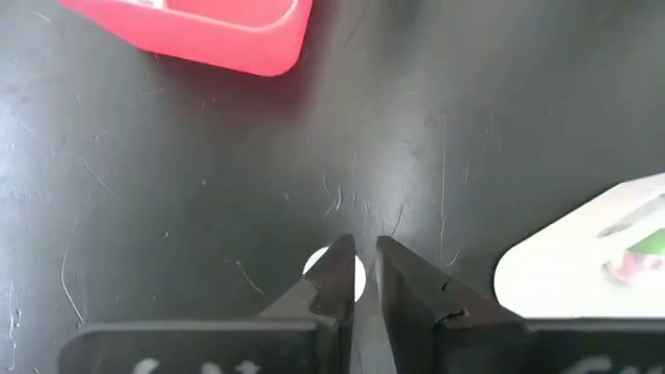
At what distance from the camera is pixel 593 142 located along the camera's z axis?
211mm

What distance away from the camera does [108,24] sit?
177 mm

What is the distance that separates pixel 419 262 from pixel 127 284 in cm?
18.9

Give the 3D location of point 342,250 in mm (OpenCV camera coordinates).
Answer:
(2, 17, 92)

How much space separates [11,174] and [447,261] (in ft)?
0.888

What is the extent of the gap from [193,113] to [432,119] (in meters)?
0.149

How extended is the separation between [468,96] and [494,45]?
0.127 ft

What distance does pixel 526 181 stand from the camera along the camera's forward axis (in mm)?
208

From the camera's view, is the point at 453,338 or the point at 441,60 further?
the point at 441,60

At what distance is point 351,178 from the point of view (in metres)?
0.207

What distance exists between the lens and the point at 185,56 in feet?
0.673

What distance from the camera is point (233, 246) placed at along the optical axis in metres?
0.202

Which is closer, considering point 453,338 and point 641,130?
point 453,338

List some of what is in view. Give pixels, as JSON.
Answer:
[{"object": "white bottle cap", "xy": [356, 283]}]

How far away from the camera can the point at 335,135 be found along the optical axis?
20.8 cm

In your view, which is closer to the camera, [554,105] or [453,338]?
[453,338]

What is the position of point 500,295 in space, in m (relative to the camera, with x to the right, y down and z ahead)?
(0.099, 0.063, 0.200)

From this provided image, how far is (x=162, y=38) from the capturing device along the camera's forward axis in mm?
183
